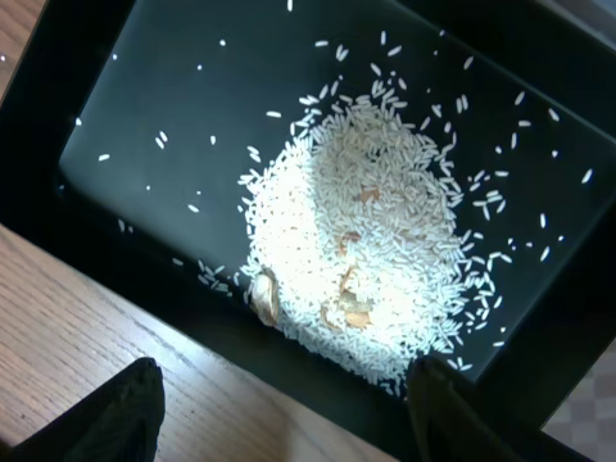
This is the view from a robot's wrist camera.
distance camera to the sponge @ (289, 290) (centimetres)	no sponge visible
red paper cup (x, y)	not in frame
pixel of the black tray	(59, 116)
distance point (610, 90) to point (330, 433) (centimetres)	21.4
